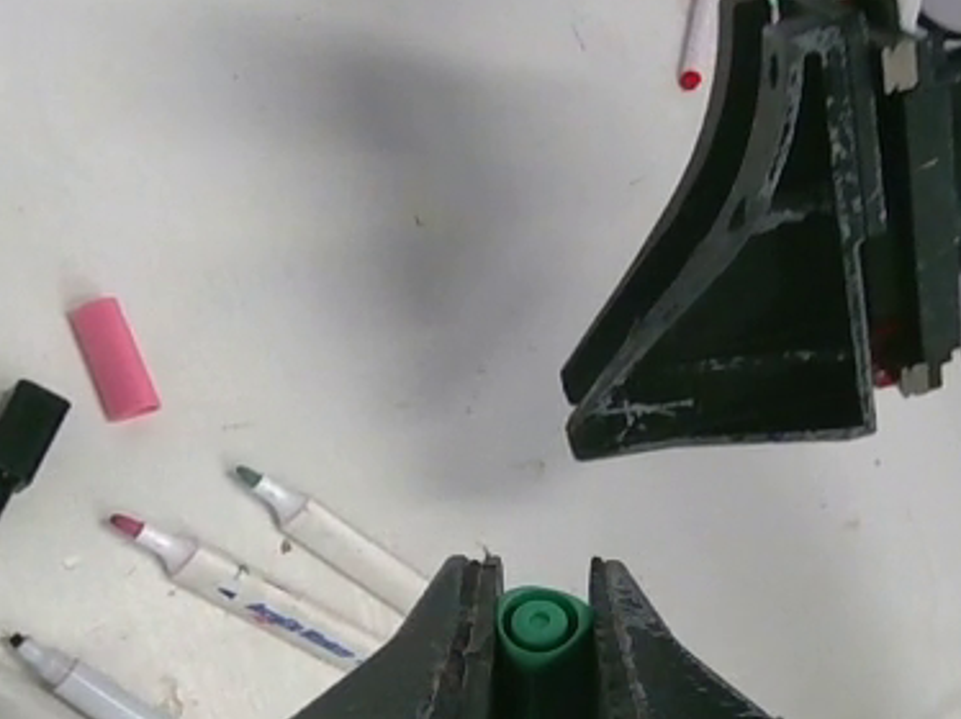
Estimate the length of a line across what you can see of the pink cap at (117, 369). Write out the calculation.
Real span ≈ 3.1 cm
Edges: (90, 304), (136, 415)
Span in pixels = √((136 − 90)² + (415 − 304)²) = 120 px
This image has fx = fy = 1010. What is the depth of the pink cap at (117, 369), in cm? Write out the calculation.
Distance = focal length × real span / span in pixels = 1010 × 3.1 / 120 = 26.1 cm
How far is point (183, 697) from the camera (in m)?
0.252
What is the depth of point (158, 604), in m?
0.254
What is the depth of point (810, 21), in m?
0.218
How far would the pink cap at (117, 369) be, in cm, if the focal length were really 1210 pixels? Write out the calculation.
Distance = focal length × real span / span in pixels = 1210 × 3.1 / 120 = 31.3 cm
